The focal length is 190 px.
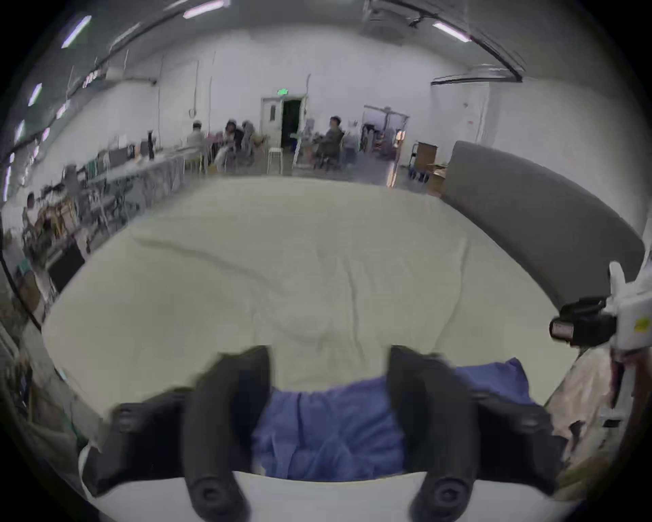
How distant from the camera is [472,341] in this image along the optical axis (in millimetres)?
334

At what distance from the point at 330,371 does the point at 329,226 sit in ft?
1.711

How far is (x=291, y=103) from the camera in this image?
500.5cm

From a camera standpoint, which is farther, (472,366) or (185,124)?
(185,124)

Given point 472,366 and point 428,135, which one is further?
point 428,135

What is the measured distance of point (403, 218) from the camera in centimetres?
86.1

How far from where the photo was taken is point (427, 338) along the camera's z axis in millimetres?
345

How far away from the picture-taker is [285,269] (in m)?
0.488

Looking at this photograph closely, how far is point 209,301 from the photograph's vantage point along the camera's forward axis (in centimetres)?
37.5

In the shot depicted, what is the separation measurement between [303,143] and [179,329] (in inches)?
173.91

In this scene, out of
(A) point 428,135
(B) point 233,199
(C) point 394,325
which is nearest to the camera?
(C) point 394,325

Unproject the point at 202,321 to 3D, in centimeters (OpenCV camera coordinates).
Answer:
(-25.4, 12.3, 33.3)

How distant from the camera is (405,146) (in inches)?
237.59

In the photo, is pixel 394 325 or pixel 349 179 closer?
pixel 394 325

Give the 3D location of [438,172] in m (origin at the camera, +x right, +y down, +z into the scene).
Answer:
(2.661, -2.119, 3.797)

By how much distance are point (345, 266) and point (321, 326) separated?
202 mm

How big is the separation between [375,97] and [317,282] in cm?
741.7

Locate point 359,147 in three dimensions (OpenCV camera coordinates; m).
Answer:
(1.177, -4.006, 5.994)

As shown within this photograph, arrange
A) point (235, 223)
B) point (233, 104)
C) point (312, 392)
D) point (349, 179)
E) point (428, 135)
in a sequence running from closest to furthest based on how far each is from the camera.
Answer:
1. point (312, 392)
2. point (235, 223)
3. point (349, 179)
4. point (233, 104)
5. point (428, 135)

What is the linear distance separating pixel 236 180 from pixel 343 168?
13.210ft

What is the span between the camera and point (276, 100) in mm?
4876

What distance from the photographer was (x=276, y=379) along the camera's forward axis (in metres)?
0.268

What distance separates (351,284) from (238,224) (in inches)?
18.52
